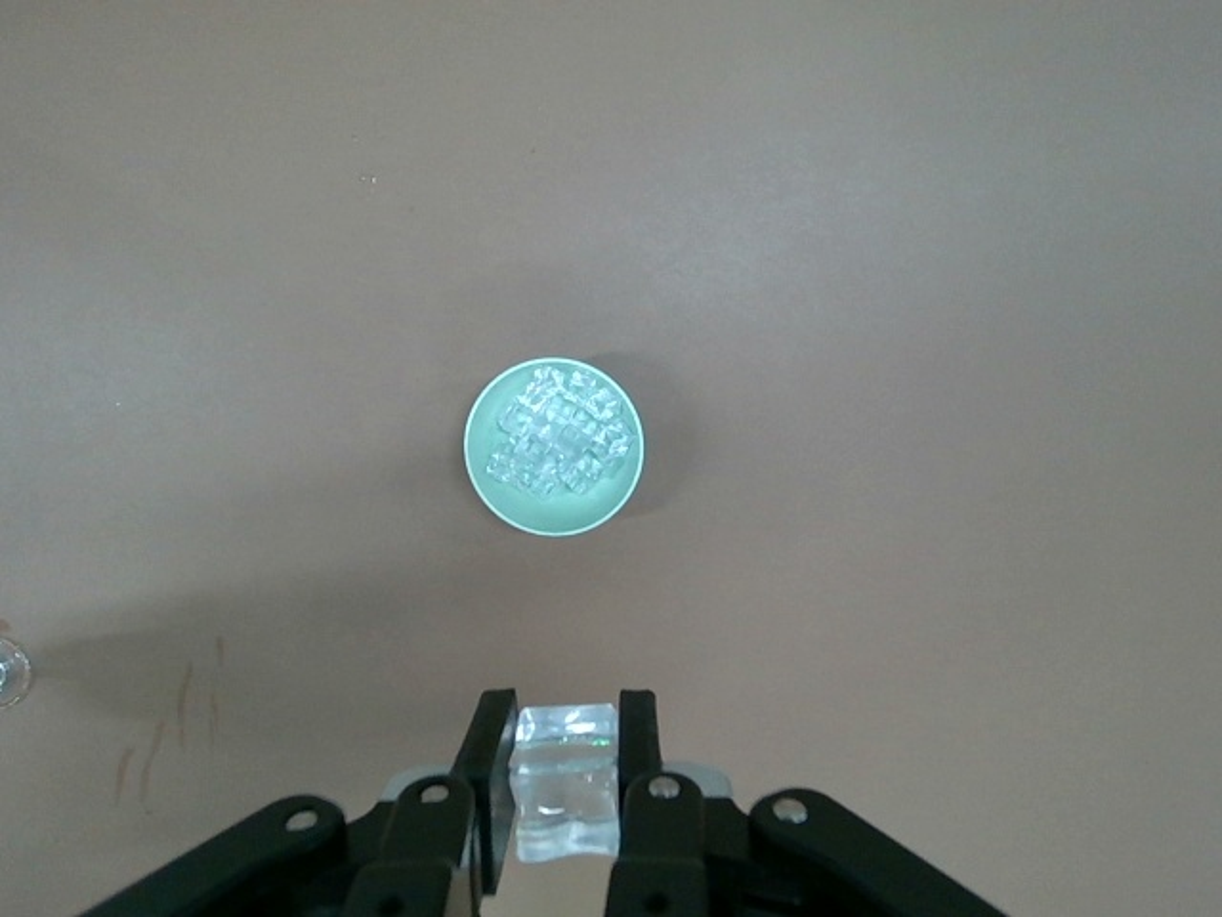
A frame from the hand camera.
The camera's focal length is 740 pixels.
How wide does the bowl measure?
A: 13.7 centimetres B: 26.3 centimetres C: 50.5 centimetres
A
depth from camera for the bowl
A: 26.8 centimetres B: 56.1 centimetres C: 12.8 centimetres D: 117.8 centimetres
B
